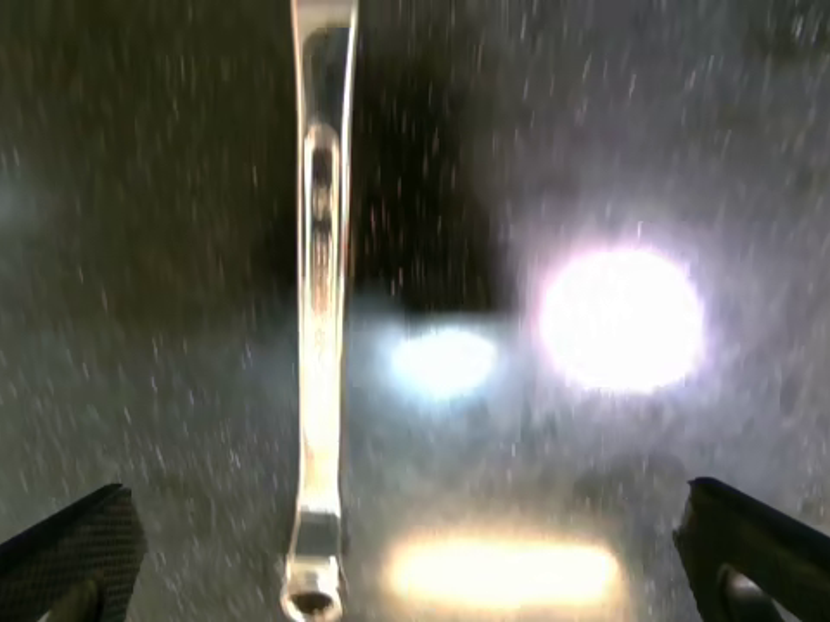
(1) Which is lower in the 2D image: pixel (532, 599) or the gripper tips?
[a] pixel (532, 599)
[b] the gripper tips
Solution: [a] pixel (532, 599)
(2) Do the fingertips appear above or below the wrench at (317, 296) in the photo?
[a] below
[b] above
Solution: [a] below
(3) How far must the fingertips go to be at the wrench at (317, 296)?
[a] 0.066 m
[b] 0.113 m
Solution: [a] 0.066 m
